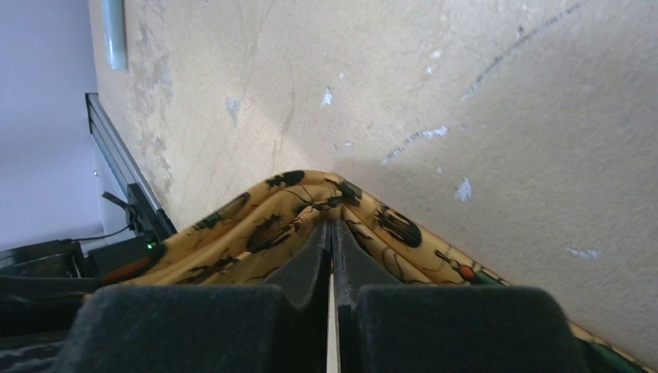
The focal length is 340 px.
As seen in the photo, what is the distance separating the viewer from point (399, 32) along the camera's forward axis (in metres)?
0.116

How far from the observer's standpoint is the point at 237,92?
0.652 ft

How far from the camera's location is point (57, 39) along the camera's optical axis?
41.4cm

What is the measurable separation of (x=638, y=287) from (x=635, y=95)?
0.047 metres

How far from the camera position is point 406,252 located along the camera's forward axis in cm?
12.7

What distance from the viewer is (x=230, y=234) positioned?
12.1 cm

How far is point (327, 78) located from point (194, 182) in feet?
0.591

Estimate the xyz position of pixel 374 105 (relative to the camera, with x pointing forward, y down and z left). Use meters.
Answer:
(0.130, -0.034, -0.015)

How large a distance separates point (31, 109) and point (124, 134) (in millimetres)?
169

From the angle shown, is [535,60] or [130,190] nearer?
[535,60]

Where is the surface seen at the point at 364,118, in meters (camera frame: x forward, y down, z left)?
(0.135, -0.030, -0.012)

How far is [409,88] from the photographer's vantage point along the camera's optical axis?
0.118m

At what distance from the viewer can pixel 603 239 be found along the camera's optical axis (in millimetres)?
87

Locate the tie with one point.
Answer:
(257, 227)

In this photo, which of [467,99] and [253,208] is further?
[253,208]

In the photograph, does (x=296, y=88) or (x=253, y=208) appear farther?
(x=296, y=88)

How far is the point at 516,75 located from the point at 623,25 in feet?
0.078

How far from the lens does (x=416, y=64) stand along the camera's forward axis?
0.114 m
